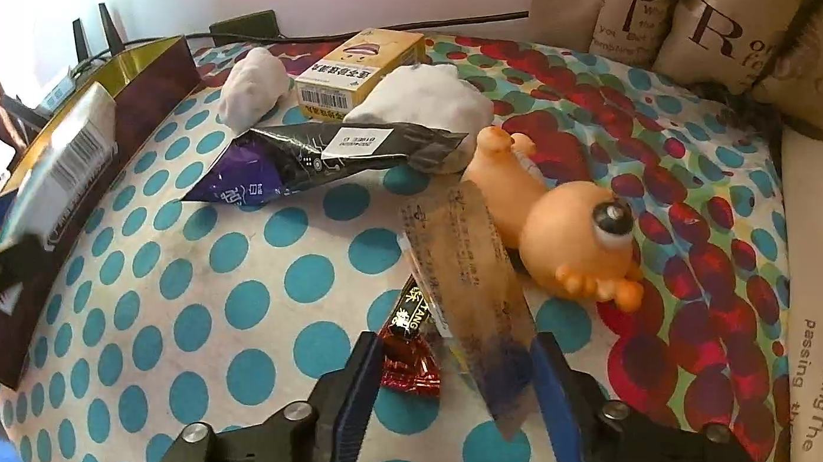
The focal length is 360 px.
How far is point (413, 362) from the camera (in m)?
0.122
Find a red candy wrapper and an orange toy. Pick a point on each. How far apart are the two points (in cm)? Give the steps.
Red candy wrapper: at (410, 370), depth ≈ 12.2 cm
Orange toy: at (570, 232), depth ≈ 11.4 cm
Gap in the image plane ≈ 7.2 cm
Depth gap = 12.2 − 11.4 = 0.8 cm
Straight-line distance = √(gap in the image plane² + depth gap²) = √(7.2² + 0.8²) = 7.2 cm
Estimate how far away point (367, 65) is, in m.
0.196
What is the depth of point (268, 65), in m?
0.200
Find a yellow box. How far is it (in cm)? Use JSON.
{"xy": [338, 83], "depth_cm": 18.5}
